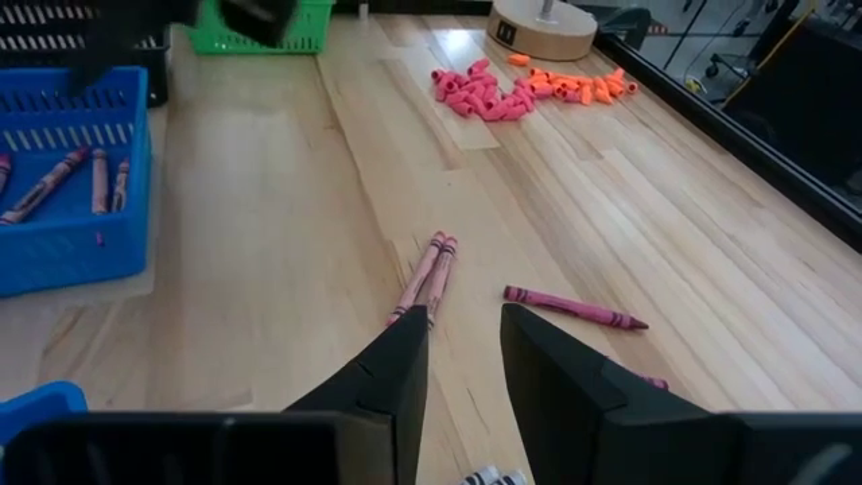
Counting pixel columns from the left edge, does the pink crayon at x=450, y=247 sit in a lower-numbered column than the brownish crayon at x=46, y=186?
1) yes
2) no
2
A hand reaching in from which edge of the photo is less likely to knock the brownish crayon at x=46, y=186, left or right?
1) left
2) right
2
